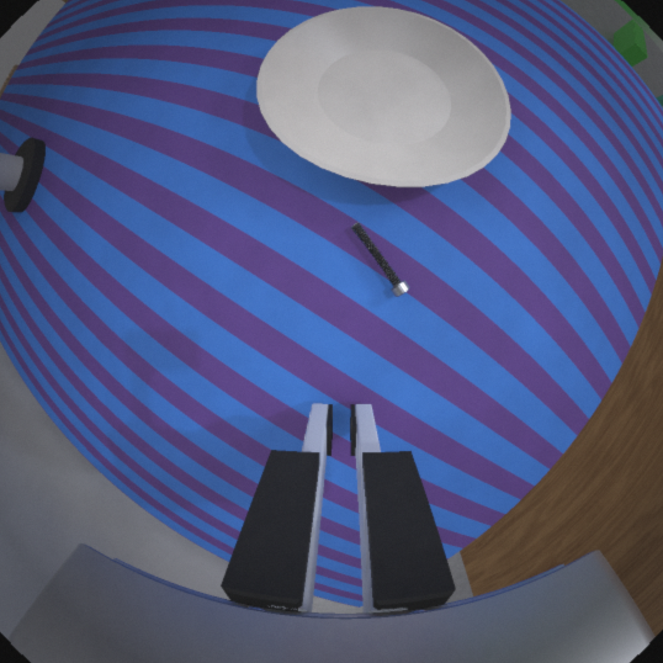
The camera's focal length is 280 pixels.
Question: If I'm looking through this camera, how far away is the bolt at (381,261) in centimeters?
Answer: 13.8 centimetres

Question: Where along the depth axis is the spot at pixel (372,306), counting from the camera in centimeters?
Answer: 15.0 centimetres

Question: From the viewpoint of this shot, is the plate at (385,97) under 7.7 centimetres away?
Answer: no

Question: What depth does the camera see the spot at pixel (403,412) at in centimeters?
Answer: 16.2 centimetres

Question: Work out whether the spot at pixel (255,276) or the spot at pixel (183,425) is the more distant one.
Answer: the spot at pixel (183,425)

